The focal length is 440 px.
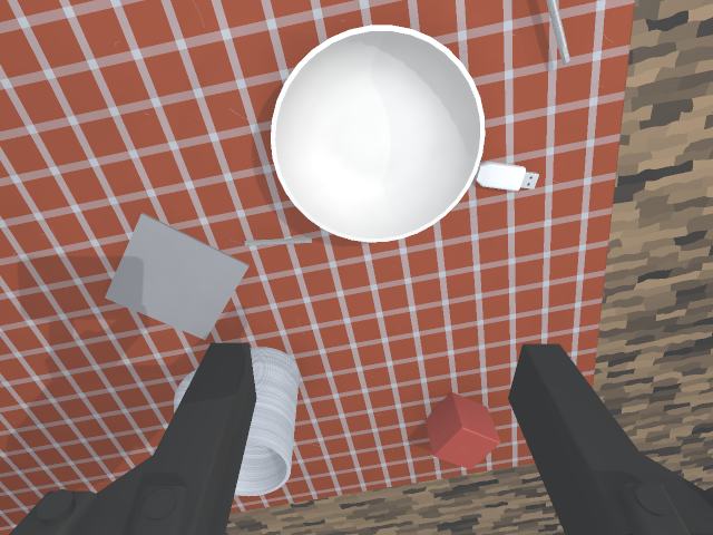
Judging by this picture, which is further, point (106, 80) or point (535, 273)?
point (535, 273)

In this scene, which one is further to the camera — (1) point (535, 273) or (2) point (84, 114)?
(1) point (535, 273)

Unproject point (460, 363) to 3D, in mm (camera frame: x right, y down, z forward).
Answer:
(102, 95, 433)

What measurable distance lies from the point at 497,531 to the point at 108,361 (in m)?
1.826

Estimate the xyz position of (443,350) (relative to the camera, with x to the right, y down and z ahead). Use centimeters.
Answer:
(8.4, 8.0, 42.3)

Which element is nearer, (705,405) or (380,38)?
(380,38)

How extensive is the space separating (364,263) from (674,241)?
110.2 centimetres

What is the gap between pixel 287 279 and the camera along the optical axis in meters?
0.375

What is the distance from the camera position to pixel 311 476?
1.668ft

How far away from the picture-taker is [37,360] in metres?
0.405

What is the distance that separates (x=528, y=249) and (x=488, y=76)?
146mm

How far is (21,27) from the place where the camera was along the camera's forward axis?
27.5 cm

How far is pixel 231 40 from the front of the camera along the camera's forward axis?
11.17 inches

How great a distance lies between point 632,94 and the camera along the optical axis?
936 mm

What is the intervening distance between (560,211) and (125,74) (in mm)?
335

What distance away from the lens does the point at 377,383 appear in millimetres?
441

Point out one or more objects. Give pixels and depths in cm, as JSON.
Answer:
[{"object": "mug", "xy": [266, 422], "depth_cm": 33.9}, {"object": "bowl", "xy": [378, 133], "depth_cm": 31.4}, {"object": "plug", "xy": [505, 176], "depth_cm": 33.0}, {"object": "cube", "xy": [461, 431], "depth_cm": 41.2}, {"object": "tile", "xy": [175, 278], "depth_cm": 36.6}]

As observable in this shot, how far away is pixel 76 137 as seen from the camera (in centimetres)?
30.9
